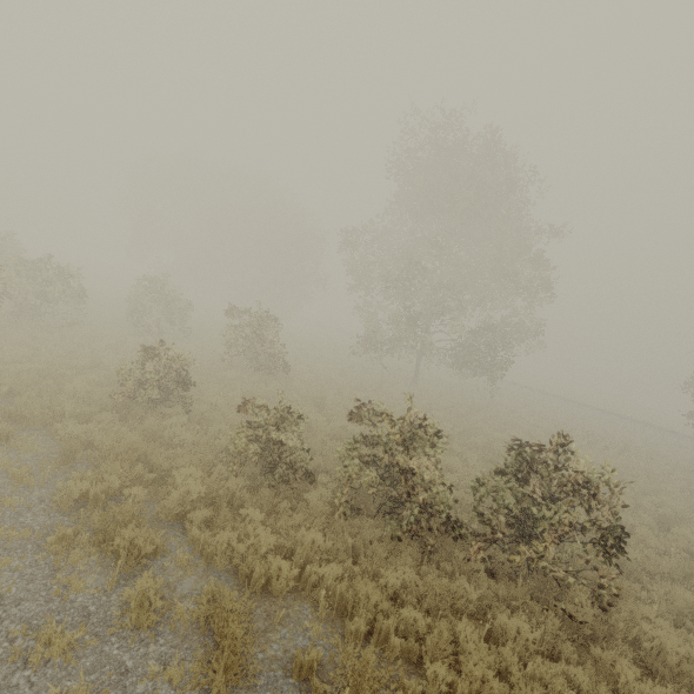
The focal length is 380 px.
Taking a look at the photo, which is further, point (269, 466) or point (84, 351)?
point (84, 351)

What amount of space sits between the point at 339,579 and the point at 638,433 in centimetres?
3410

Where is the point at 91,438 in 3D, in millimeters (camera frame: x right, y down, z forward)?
(-5951, 2119, 8979)

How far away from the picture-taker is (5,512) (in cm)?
629

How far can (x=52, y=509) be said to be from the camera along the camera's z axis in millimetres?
6588

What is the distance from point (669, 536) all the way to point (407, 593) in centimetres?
999

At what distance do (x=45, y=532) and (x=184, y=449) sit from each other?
337cm

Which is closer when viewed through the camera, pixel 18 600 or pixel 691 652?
pixel 18 600

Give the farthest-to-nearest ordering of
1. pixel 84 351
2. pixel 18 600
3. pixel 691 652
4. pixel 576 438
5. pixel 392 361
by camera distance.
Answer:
pixel 392 361, pixel 576 438, pixel 84 351, pixel 691 652, pixel 18 600

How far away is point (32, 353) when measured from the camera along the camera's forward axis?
1327 centimetres

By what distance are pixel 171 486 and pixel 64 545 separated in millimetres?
2225

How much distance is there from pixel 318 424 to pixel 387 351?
9776 mm

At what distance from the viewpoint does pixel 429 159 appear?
23.4 m

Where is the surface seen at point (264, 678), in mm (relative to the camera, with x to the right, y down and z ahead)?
(-994, 4003, 4649)

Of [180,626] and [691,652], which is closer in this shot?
[180,626]

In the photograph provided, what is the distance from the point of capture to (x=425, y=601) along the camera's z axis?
6.40 metres

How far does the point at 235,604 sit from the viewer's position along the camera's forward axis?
15.9 feet

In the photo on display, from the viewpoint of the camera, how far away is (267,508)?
7.84 m

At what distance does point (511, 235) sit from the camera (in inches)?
958

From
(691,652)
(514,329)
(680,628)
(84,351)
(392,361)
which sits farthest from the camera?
(392,361)

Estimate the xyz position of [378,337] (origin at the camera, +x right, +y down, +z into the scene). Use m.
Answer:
(2.07, -0.67, 24.43)
